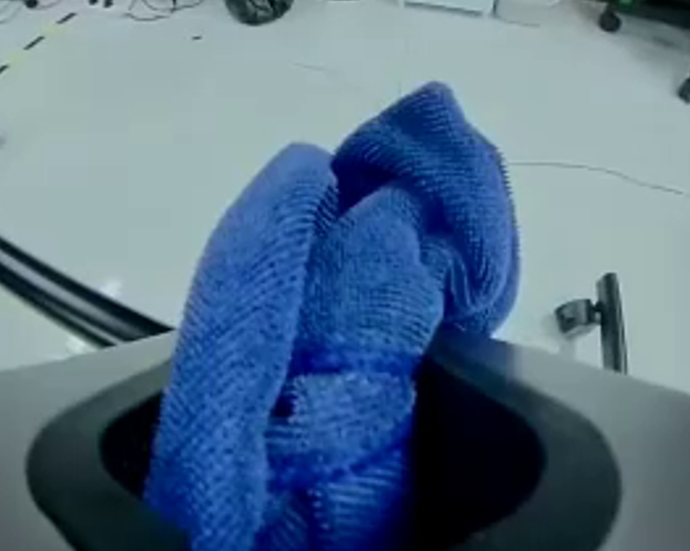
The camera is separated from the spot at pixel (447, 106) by 3.7 inches.
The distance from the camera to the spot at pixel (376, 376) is 3.2 inches.
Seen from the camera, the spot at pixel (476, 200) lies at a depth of 3.9 inches.
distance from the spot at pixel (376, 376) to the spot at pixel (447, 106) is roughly 2.6 inches
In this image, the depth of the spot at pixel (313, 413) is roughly 3.1 inches.
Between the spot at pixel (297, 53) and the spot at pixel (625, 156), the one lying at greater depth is the spot at pixel (297, 53).
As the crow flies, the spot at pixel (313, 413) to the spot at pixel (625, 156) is 35.0 inches.
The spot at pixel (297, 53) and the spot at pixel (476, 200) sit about 35.9 inches from each other.
